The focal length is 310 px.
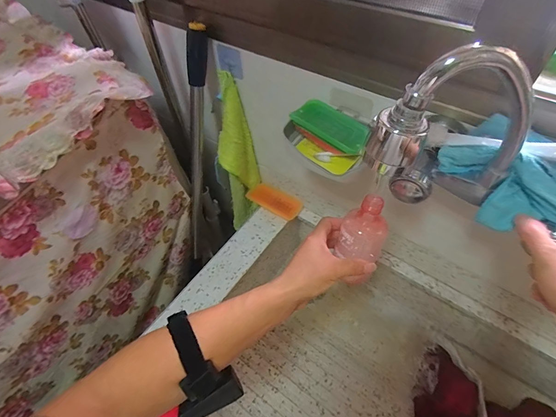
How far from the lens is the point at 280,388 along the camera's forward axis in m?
0.612

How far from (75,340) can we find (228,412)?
330mm

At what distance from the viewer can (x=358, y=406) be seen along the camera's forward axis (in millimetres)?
617

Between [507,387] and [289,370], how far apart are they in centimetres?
45.3

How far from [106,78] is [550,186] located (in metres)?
0.603

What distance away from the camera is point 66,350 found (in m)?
0.602

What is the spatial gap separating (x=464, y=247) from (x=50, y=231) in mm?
653

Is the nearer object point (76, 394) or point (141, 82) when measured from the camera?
point (76, 394)

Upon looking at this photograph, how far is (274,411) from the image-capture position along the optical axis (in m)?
0.571

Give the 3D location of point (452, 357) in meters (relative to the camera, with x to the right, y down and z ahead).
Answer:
(0.378, 0.321, 0.691)

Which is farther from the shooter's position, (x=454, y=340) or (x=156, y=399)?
(x=454, y=340)

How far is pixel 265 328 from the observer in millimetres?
348

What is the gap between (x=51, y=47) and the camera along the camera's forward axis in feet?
1.847

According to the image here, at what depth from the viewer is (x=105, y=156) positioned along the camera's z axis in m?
0.494

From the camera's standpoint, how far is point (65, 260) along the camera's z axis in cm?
50.8

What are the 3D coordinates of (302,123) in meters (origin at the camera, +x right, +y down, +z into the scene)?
(0.035, -0.123, 0.450)

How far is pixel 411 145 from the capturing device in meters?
0.278

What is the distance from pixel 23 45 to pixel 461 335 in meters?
1.044

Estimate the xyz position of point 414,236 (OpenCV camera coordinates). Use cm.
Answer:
(24.7, 4.9, 57.1)

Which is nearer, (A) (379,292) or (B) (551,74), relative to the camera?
(B) (551,74)

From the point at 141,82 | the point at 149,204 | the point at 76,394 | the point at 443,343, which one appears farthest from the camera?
the point at 443,343

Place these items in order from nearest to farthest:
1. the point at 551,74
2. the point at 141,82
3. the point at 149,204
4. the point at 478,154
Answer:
the point at 478,154 < the point at 551,74 < the point at 141,82 < the point at 149,204

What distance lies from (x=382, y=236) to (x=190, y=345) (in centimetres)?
24.2
